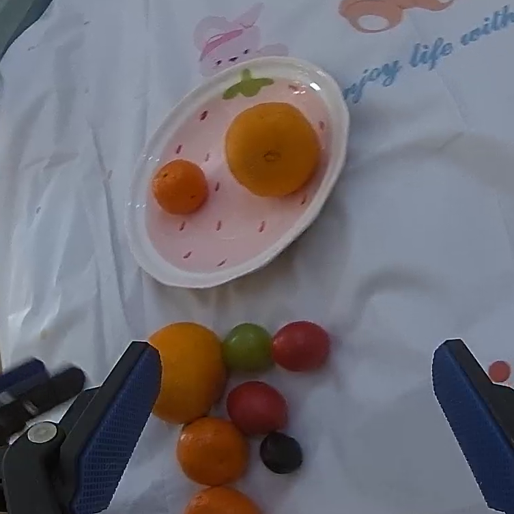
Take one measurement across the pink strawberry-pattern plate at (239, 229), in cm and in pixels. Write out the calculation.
Real size ≈ 19.9 cm
Edges: (141, 267), (330, 77)
Apparent size = sqrt((330 - 141)^2 + (267 - 77)^2) = 268 px
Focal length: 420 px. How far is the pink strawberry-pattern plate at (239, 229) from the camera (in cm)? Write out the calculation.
Distance = focal length * real size / apparent size = 420 * 19.9 / 268 = 31.2 cm
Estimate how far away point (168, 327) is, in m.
0.255
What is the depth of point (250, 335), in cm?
24.9
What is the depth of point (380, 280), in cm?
22.9
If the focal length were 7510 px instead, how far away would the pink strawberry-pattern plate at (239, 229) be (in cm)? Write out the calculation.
Distance = focal length * real size / apparent size = 7510 * 19.9 / 268 = 557.6 cm
